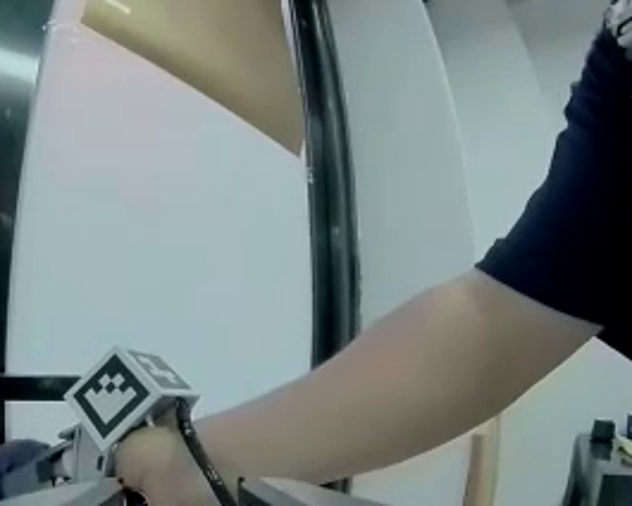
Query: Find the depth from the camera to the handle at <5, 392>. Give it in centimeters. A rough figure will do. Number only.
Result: 22
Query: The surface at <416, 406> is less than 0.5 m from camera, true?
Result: yes
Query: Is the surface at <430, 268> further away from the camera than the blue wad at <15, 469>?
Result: yes
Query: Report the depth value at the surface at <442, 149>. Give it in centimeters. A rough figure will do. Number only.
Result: 93
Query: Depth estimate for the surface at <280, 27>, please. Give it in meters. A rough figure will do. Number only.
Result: 0.87
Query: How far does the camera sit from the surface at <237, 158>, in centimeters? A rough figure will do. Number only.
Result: 65
